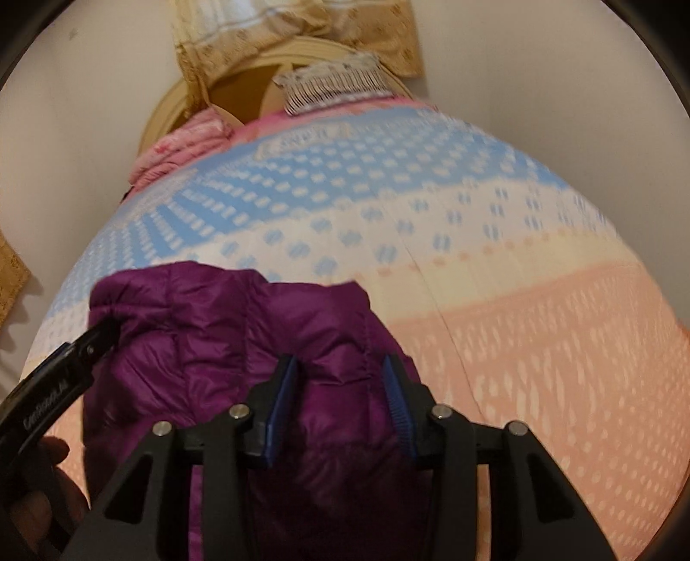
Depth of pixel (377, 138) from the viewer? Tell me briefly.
The scene depth at pixel (377, 138) is 576 mm.

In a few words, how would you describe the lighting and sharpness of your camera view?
Dim indoor light, slightly soft and grainy

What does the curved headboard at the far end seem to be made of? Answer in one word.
Wood

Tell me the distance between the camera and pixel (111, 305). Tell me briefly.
Measured from the camera, pixel (111, 305) is 124 mm away.

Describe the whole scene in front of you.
You are facing a bed with a blue, cream and peach patterned cover, and a puffy purple quilted garment is in front of your gripper. At the far end are a curved headboard, a patterned pillow and some pink bedding, with a gold-and-cream curtain hanging above. Plain pale walls surround the bed, and part of a hand is visible at the lower left.

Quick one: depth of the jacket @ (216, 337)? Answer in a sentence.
From the viewpoint of this photo, the jacket @ (216, 337) is 116 mm away.

